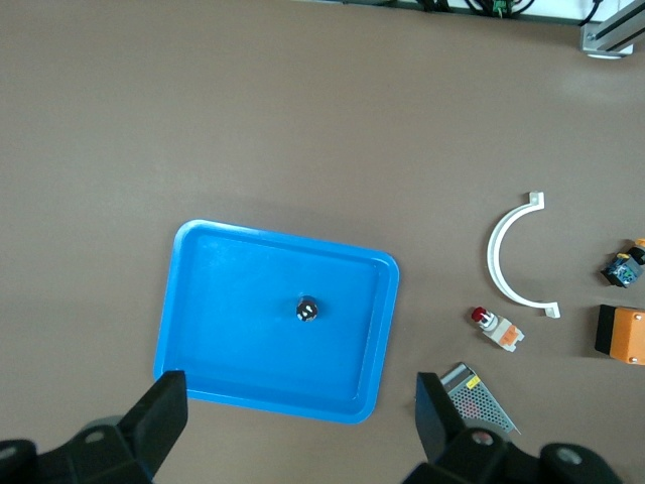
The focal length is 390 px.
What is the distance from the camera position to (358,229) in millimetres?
605

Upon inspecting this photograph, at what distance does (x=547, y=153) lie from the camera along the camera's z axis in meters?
0.614

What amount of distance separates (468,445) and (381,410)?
55.7 cm

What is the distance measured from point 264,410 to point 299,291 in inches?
7.30

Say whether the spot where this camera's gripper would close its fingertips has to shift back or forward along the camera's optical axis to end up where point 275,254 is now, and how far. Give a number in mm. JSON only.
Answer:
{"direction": "forward", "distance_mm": 434}

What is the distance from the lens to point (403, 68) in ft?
1.966

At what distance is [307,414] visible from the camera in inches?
23.09

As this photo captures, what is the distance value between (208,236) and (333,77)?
308 millimetres

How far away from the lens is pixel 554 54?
2.001 ft

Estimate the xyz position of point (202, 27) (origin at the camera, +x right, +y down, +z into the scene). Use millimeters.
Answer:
(-186, -329, 583)

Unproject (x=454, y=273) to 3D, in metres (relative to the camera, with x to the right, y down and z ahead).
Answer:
(0.202, 0.043, 0.614)

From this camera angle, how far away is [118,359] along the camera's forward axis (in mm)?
594

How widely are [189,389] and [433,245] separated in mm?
430

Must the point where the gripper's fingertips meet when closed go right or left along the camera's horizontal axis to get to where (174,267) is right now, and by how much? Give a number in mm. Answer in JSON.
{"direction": "left", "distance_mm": 211}

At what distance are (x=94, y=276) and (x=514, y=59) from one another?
2.395 ft

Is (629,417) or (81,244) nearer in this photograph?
(81,244)

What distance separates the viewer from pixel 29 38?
22.51 inches

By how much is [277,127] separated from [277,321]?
29.6cm

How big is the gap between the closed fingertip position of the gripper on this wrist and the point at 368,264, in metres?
0.446

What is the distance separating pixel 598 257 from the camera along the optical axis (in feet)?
2.048

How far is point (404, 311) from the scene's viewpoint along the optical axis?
24.13 inches

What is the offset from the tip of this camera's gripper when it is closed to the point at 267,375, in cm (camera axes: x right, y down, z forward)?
(-8.0, 13.8, 44.0)

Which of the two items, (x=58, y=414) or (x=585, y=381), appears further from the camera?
(x=585, y=381)

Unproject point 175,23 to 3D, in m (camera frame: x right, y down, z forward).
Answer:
(-0.225, -0.334, 0.581)
